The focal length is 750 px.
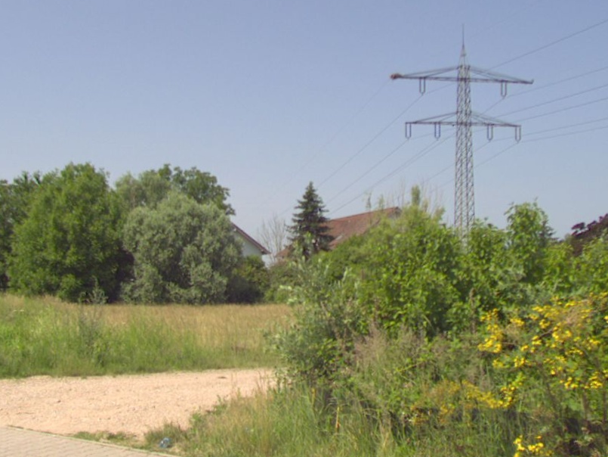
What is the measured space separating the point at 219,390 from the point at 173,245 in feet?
147

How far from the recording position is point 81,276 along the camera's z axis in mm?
55106

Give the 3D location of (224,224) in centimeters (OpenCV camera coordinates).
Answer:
(-640, -29, 5999)

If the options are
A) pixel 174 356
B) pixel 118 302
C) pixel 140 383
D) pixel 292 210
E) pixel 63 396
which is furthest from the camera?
pixel 292 210

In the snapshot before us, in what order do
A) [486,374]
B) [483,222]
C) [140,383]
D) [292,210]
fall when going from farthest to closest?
[292,210] → [140,383] → [483,222] → [486,374]

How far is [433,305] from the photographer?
6706mm

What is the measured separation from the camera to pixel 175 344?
16979 millimetres

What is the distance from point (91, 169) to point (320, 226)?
23.9m

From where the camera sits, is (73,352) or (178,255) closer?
(73,352)

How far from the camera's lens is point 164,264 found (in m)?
55.3

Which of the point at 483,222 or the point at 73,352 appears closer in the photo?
the point at 483,222

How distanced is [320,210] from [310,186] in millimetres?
2516

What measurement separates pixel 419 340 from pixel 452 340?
69cm

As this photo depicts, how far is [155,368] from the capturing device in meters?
13.7

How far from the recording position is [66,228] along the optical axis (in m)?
52.5

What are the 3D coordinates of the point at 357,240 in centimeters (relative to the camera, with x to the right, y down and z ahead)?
(514, 119, 7530)

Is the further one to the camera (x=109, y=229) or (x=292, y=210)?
(x=292, y=210)

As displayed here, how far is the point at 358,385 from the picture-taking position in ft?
22.9

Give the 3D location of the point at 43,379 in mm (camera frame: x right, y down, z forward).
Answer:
(-4141, 2315, 11523)

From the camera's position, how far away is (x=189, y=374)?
45.3 ft

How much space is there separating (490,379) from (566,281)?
1332 millimetres

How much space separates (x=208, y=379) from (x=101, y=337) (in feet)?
7.48

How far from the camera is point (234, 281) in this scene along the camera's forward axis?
60.3 metres
